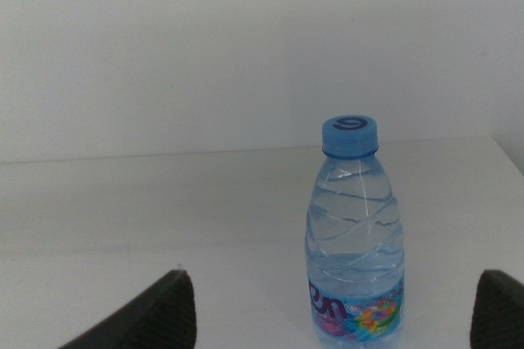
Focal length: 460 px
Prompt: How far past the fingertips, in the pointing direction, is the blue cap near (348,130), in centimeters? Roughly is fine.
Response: ~14 centimeters

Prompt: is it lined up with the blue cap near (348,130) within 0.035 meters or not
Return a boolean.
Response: true

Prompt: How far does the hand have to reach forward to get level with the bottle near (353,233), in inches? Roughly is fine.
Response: ~6 inches

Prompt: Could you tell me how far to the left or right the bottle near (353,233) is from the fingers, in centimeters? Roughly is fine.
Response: 2 centimeters to the right

